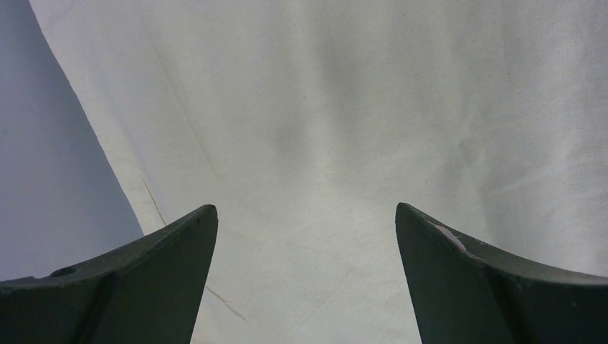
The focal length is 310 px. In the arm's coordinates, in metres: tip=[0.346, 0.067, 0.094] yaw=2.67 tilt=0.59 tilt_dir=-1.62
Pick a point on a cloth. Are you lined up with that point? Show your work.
Cloth: pixel (302, 112)
Going straight down, the gripper lands at: (335, 161)
Error right in the image ~ -0.024 m
Error up in the image ~ 0.034 m
Image right, in the arm's axes = (cos(yaw), sin(yaw)) = (cos(2.67), sin(2.67)) = (-0.891, 0.454)
Image up, in the arm's axes = (-sin(yaw), cos(yaw)) = (-0.454, -0.891)
Move = error right * image right + error up * image up = -0.024 * (-0.891, 0.454) + 0.034 * (-0.454, -0.891) = (0.006, -0.041) m
Target = tip + move = (0.346, 0.067) + (0.006, -0.041) = (0.352, 0.026) m
Length of the move = sqrt(0.006**2 + (-0.041)**2) = 0.041 m
Lined up (within 0.02 m)? 0.041 >= 0.02, so no
